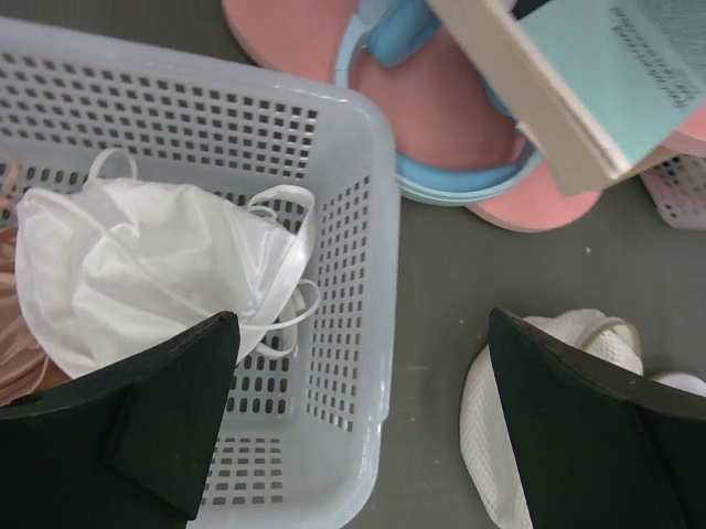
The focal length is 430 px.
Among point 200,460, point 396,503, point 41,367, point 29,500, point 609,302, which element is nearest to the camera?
point 29,500

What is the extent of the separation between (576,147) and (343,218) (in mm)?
166

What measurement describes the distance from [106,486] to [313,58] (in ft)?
1.16

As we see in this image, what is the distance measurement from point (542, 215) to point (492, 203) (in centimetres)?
5.0

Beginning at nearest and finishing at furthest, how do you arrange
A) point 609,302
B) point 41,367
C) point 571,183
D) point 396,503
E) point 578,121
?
point 578,121, point 571,183, point 41,367, point 396,503, point 609,302

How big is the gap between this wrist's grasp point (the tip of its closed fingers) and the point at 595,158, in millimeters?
116

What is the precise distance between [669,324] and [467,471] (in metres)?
0.26

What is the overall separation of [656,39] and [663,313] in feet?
1.09

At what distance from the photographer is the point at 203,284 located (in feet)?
0.99

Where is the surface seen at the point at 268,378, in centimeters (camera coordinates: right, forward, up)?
(-6.9, 32.9, -8.7)

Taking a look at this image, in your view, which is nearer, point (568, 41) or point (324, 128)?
point (568, 41)

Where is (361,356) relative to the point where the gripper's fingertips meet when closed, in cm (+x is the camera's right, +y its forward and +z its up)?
(0.1, 10.5, -3.5)

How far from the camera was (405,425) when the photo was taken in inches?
13.86

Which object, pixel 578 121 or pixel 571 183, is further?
pixel 571 183

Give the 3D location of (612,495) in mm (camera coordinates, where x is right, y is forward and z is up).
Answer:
(44, 75, -40)

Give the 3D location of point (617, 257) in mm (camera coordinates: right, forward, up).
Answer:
(258, 427, 8)

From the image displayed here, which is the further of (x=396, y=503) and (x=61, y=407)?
(x=396, y=503)

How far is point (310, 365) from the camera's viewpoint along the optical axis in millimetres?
324

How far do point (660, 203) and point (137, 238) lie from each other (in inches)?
18.83

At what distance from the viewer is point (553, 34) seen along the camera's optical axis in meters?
0.17

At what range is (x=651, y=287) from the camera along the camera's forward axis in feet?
1.41

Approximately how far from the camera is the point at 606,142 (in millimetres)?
170

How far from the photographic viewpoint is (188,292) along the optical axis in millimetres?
293

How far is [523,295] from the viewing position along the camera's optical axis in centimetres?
39.6

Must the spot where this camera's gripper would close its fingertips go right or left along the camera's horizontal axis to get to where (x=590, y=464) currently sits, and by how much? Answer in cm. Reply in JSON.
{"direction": "right", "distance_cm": 4.3}

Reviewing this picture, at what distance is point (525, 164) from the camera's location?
1.105 feet

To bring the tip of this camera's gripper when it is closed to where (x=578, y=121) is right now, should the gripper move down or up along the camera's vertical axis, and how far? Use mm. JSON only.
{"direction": "up", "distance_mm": 77}
